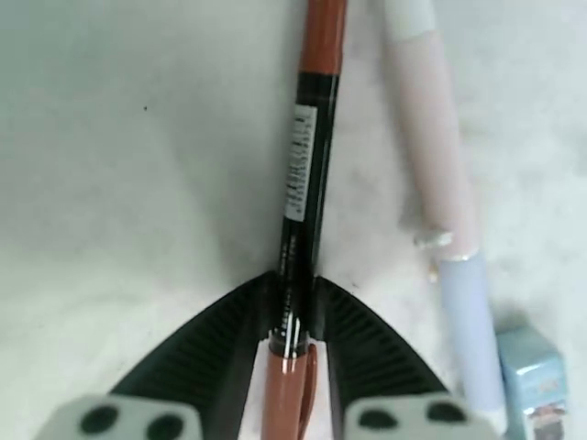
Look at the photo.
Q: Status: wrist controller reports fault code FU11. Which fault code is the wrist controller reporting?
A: The wrist controller is reporting fault code FU11.
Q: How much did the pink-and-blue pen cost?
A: Can't tell from the photo.
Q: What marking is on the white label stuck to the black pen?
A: A barcode
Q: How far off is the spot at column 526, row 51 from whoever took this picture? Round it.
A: 4 inches.
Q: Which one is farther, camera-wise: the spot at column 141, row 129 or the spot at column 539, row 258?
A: The spot at column 539, row 258.
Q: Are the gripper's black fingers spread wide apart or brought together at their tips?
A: The fingers are brought together around the dark pen.
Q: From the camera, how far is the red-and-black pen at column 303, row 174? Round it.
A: 5 inches.
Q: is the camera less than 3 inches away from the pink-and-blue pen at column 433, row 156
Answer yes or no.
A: No.
